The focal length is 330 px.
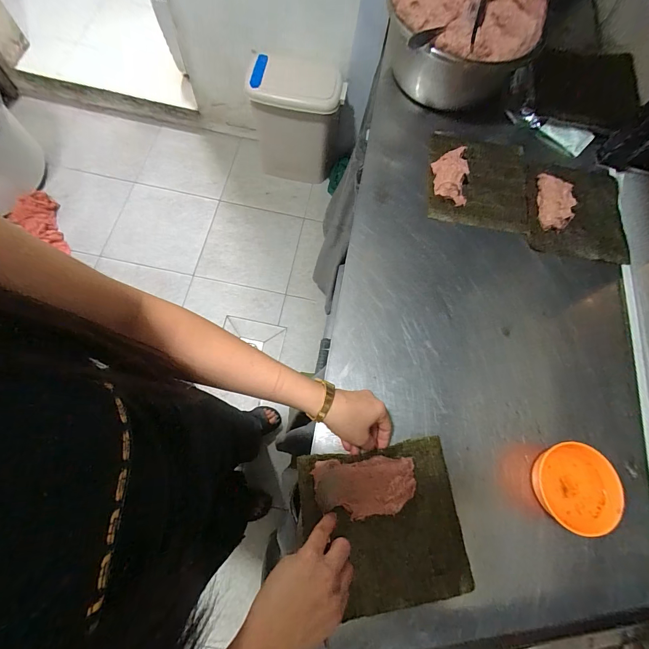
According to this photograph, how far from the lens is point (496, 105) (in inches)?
24.70

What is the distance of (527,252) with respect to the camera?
1.869ft

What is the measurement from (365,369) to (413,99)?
1.810 feet

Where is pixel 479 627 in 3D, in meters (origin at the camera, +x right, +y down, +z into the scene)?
(0.187, 0.366, 0.398)

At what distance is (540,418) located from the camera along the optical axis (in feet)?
1.577

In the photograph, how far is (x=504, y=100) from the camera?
0.625 meters

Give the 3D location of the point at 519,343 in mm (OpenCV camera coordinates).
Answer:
(302, 29, 511)

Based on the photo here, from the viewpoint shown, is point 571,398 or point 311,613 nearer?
point 311,613

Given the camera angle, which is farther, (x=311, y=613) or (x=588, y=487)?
(x=588, y=487)

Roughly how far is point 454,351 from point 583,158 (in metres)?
0.503

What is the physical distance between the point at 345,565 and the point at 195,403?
928mm

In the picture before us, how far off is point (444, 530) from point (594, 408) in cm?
28.5

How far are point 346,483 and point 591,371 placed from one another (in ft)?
1.325

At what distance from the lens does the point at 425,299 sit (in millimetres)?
529

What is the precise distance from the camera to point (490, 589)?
412 millimetres

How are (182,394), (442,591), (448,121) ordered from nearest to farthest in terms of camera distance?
1. (442,591)
2. (448,121)
3. (182,394)

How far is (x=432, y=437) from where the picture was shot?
45.8cm

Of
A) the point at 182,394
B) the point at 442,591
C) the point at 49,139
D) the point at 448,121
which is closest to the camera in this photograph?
the point at 442,591

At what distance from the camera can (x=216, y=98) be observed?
1.453 m

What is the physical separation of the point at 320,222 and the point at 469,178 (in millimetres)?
949

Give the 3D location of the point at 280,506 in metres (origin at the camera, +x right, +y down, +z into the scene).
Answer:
(-0.149, 0.624, 1.132)

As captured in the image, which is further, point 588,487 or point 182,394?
point 182,394

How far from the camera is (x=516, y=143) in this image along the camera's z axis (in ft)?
2.125
